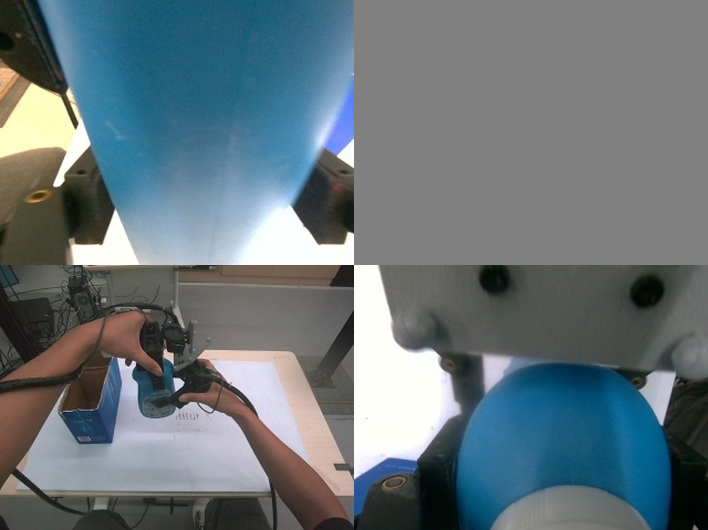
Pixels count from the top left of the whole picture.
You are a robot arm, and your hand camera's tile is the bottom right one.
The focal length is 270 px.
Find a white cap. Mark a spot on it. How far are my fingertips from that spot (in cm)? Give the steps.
Where the fingertips would meet: at (545, 431), depth ≈ 11.4 cm
White cap: at (573, 528), depth ≈ 4.9 cm
Ahead = object depth - fingertip depth = 4.9 - 11.4 = -6.5 cm
Right of the fingertips ≈ 0.0 cm
Down from the fingertips ≈ 1.4 cm
Distance = sqrt(ahead^2 + right^2 + down^2) = sqrt((-6.5)^2 + 0.0^2 + 1.4^2) = 6.6 cm
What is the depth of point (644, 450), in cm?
7.0
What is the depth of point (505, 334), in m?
0.066
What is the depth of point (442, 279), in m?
0.059
